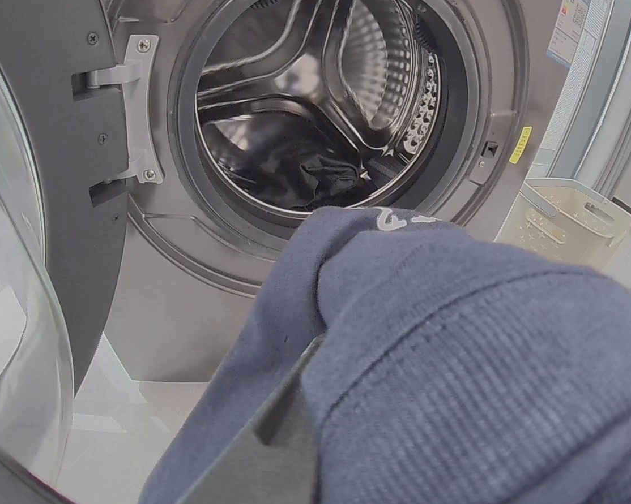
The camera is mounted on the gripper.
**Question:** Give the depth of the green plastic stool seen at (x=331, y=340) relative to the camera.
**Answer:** I can't find the green plastic stool in this picture.

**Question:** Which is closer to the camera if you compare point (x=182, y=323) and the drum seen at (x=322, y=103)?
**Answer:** Point (x=182, y=323) is nearer the lens.

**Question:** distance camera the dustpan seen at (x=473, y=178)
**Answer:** No dustpan in view, so I can't say.

